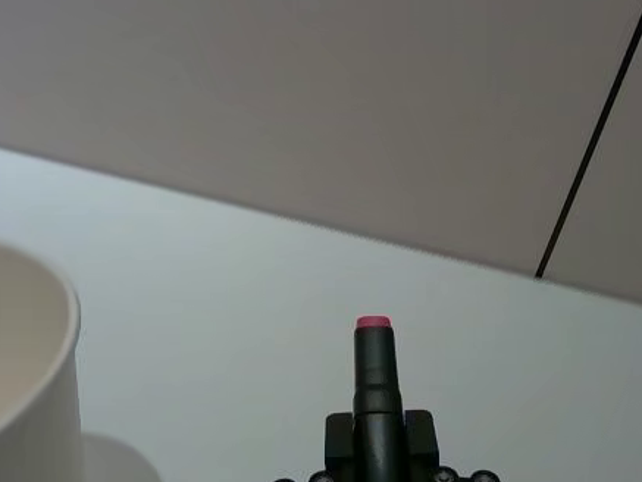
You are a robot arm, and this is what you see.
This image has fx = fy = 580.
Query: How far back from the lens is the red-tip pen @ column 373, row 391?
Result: approximately 6.2 inches
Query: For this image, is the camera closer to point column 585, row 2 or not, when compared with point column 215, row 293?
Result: yes
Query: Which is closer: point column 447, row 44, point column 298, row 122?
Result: point column 447, row 44
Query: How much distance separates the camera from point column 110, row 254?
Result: approximately 14.5 inches
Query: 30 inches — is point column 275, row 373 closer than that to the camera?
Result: yes
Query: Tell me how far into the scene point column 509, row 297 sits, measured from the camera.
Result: approximately 14.3 inches
